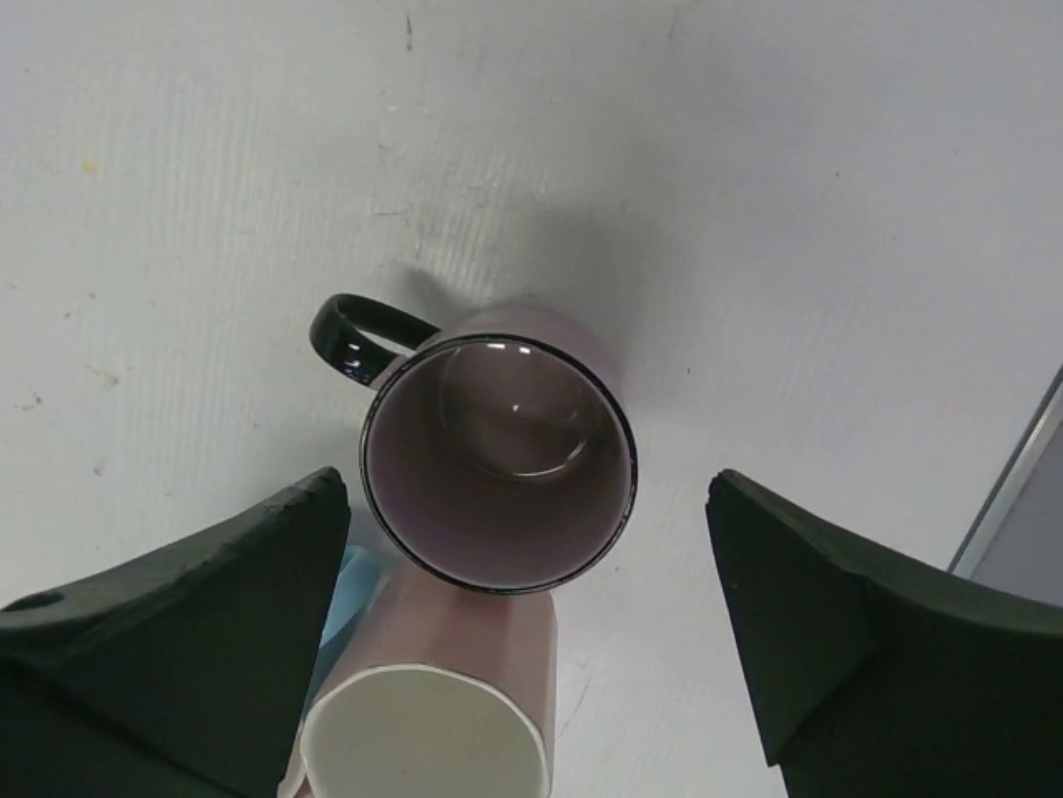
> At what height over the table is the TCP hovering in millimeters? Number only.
137
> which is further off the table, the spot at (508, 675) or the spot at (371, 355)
spot at (508, 675)
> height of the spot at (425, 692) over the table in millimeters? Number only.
107
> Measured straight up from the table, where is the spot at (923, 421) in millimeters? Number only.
0
